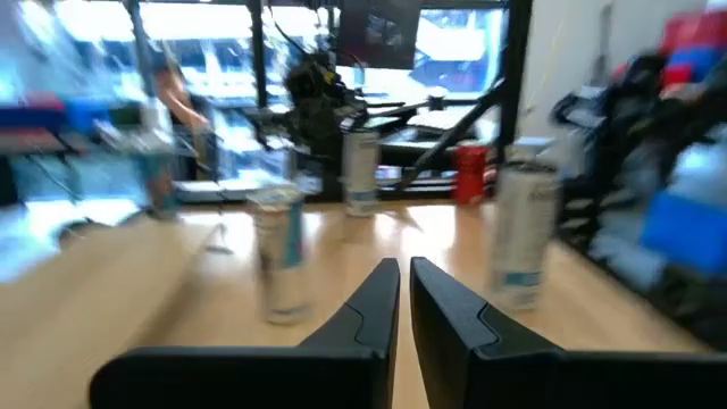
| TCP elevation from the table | 187 mm |
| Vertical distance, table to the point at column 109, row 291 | 44 mm |
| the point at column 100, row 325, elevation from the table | 44 mm |
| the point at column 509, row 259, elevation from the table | 62 mm |
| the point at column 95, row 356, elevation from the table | 45 mm |
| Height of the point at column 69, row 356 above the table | 45 mm |
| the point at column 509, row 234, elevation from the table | 90 mm |
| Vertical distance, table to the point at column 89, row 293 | 44 mm |
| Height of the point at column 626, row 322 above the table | 0 mm |
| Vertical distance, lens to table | 243 mm |
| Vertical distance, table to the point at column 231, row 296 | 0 mm |
